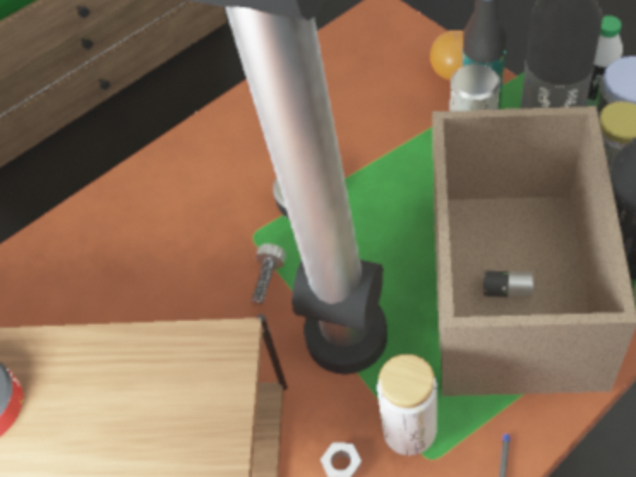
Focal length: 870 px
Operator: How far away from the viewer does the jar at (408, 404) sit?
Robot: ~0.877 m.
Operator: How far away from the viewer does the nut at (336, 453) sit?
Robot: ~0.992 m.
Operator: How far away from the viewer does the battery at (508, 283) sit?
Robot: ~1.064 m.
